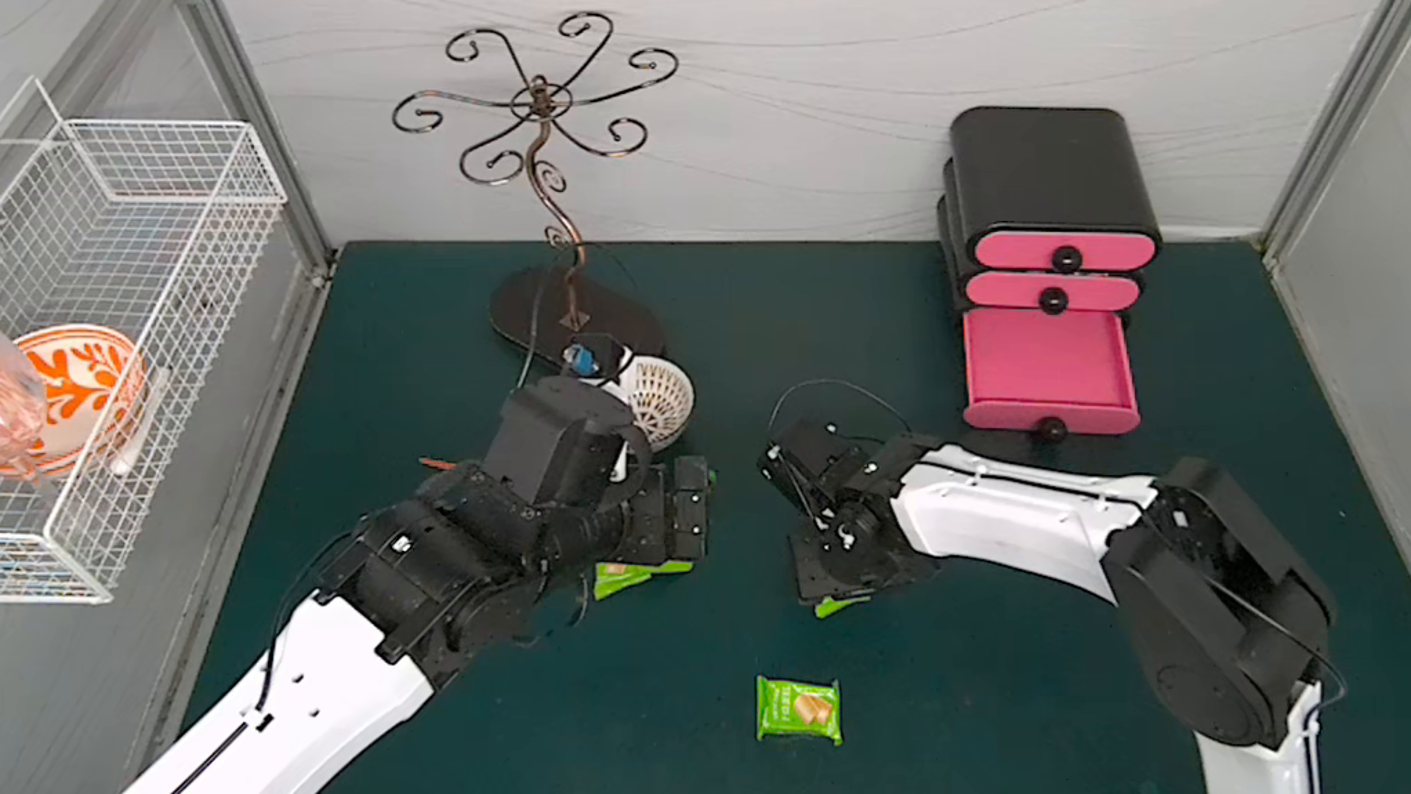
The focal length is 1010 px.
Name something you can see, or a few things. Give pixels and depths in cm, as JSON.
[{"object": "orange patterned bowl", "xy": [49, 402], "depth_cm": 67.8}, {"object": "metal scroll jewelry stand", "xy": [533, 312], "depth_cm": 114.9}]
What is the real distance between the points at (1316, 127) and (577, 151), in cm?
84.5
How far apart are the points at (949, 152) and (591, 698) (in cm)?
70.2
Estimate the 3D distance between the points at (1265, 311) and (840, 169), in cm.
53.2
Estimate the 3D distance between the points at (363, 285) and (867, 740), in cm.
77.7
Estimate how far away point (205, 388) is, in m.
0.712
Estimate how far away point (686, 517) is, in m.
0.659
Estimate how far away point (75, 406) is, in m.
0.682
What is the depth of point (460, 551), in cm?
51.5
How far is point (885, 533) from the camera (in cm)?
70.4
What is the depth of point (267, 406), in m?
1.152
